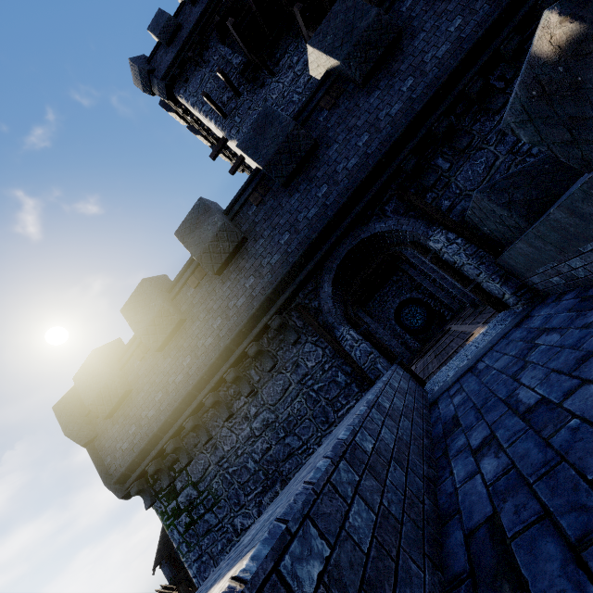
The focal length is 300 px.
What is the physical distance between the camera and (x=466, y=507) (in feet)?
7.61

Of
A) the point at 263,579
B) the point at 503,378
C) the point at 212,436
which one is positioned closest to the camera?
the point at 263,579

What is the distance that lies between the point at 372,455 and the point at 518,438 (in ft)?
3.98

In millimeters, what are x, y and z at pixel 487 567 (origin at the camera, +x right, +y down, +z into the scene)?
(1115, 1580, 1729)

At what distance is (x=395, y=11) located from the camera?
710 centimetres

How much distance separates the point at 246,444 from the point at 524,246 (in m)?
7.70

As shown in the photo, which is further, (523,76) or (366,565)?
(523,76)

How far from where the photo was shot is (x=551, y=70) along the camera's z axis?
2.34 m

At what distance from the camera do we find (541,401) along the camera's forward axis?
272 cm

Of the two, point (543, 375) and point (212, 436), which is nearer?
point (543, 375)

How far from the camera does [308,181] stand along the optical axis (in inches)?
299

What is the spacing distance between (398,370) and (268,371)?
3.29 meters

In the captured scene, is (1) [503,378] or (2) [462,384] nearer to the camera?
(1) [503,378]

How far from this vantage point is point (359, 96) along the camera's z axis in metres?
7.25

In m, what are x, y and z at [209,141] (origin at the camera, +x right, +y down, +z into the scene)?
(-6.61, -11.83, 22.61)

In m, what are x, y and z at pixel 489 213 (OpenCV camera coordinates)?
(3.28, -1.41, 5.04)

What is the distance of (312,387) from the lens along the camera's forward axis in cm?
754

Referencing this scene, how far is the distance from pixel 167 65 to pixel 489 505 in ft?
73.9

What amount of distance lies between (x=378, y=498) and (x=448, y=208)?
6.37 meters

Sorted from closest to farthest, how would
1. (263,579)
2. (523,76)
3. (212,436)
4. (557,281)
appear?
(263,579) → (523,76) → (557,281) → (212,436)

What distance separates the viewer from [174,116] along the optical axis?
20.0 m

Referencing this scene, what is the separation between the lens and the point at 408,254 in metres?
15.6

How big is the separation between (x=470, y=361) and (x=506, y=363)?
1.84 m
